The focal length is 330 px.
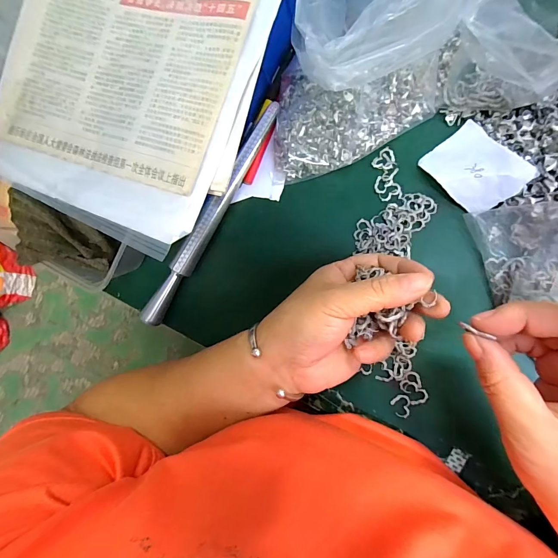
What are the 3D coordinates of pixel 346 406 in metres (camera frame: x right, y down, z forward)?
(0.060, 0.114, 0.295)

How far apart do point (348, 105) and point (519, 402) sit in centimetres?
24.8

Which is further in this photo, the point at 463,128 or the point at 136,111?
the point at 463,128

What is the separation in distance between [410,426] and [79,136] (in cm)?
35.6

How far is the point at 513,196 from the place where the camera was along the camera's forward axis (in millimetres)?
257

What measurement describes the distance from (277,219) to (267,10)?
0.16 m

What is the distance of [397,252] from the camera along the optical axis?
28.4 cm

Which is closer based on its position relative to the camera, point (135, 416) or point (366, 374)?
point (135, 416)

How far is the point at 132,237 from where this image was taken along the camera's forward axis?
0.777 feet

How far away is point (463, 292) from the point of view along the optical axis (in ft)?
0.92

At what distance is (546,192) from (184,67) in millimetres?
285

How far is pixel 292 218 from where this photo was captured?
0.32m

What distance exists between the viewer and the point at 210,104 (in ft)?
0.76

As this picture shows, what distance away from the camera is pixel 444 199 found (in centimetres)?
28.5

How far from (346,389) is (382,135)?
0.23 m

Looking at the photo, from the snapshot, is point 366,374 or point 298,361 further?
point 366,374

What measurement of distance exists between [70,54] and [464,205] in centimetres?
34.1

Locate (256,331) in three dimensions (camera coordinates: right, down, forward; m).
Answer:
(-0.015, 0.035, 0.220)

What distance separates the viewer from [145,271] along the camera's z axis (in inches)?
13.87

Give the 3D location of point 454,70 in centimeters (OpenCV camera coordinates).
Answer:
(14.6, -17.4, 27.5)

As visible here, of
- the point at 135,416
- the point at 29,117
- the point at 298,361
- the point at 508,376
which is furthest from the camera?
the point at 29,117

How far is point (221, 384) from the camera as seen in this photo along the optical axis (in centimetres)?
22.5

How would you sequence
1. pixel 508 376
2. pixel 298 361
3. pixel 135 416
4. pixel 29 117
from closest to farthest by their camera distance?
1. pixel 508 376
2. pixel 298 361
3. pixel 135 416
4. pixel 29 117
